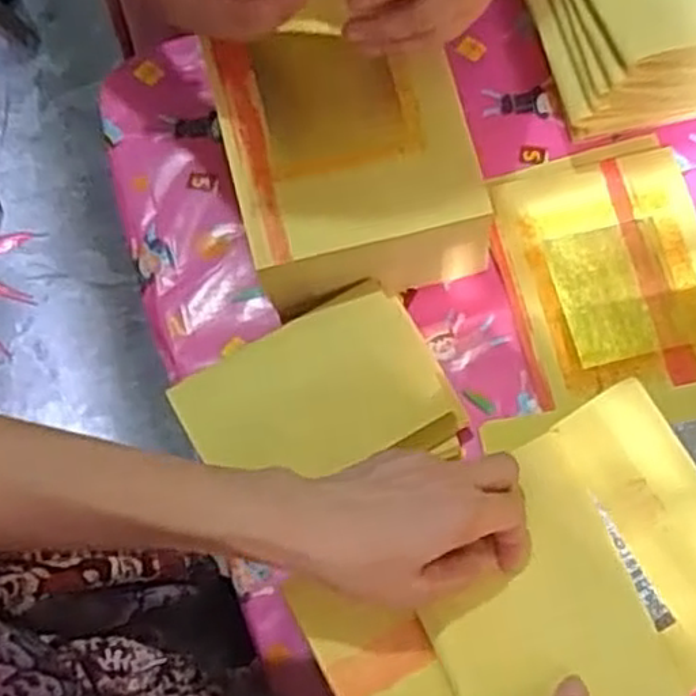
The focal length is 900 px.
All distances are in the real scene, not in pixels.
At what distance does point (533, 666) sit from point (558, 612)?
0.032 metres

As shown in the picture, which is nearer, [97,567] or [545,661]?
[545,661]

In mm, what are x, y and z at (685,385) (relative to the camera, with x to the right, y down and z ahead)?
(243, 27, 624)

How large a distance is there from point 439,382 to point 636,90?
25.2 cm

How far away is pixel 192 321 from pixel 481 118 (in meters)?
0.276

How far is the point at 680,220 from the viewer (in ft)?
2.196

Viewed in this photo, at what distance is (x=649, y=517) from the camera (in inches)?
18.62

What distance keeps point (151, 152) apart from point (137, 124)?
27mm

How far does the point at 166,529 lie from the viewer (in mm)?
394

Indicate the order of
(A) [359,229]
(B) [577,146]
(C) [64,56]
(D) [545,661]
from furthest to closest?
(C) [64,56] > (B) [577,146] > (A) [359,229] > (D) [545,661]

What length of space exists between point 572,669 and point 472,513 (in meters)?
0.109

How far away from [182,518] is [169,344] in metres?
0.297

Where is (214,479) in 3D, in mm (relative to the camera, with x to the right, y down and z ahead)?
(-59, 60, 411)

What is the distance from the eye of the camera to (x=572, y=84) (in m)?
0.645

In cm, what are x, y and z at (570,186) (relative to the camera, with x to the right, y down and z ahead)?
(17.3, -12.3, 69.0)

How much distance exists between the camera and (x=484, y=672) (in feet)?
1.488

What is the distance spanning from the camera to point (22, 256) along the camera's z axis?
1.555m

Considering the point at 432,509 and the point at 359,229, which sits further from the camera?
the point at 359,229

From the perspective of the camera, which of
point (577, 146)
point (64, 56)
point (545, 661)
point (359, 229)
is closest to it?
point (545, 661)

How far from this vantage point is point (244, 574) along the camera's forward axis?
614mm

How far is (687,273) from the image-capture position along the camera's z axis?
2.158ft

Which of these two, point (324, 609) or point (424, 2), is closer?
point (324, 609)

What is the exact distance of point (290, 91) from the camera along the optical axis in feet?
2.023
